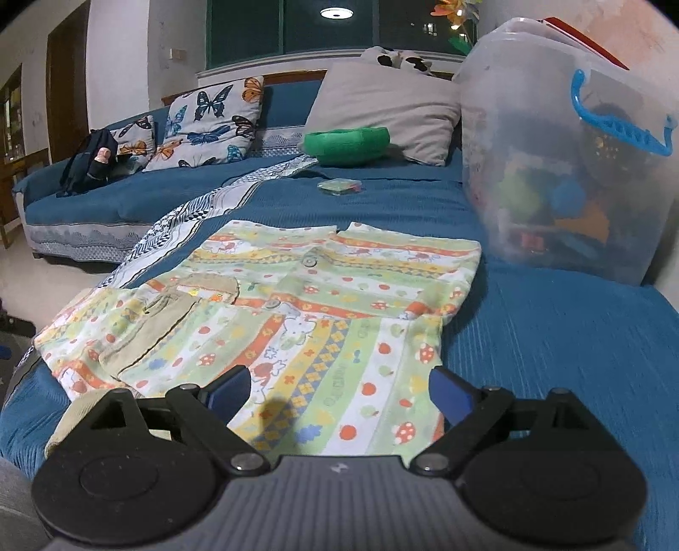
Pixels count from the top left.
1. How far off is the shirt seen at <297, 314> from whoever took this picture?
24.4 cm
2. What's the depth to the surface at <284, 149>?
132.4 cm
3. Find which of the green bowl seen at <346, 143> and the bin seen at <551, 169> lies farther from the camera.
the green bowl
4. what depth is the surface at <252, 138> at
129.1 cm
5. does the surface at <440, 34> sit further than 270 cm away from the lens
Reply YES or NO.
NO
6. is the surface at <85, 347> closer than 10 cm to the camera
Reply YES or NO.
NO
